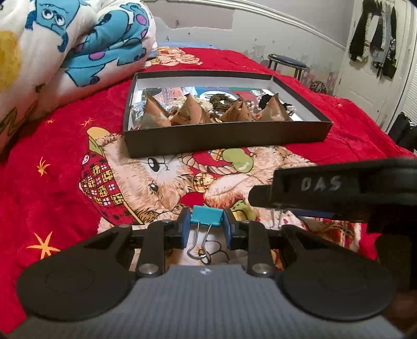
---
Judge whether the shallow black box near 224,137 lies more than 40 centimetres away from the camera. no
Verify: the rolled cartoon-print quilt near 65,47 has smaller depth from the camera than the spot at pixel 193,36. yes
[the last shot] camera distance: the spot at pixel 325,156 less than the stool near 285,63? yes
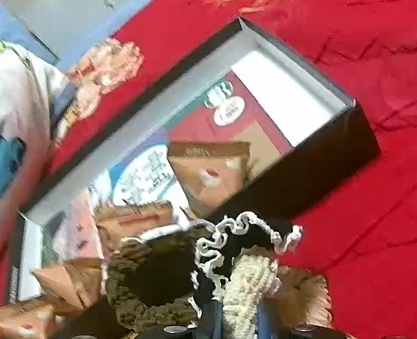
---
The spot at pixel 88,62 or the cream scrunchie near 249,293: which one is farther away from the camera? the spot at pixel 88,62
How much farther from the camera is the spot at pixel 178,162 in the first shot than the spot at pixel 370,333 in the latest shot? 6 centimetres
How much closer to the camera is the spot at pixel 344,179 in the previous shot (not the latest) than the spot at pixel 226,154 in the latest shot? 20 centimetres
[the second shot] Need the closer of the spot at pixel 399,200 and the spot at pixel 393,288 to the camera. the spot at pixel 393,288
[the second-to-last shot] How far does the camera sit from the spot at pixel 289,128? 25 centimetres
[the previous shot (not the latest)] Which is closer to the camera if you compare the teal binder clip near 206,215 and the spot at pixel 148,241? the spot at pixel 148,241
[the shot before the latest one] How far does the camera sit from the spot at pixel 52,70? 22 centimetres
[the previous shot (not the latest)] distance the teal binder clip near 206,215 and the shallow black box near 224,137 12 centimetres
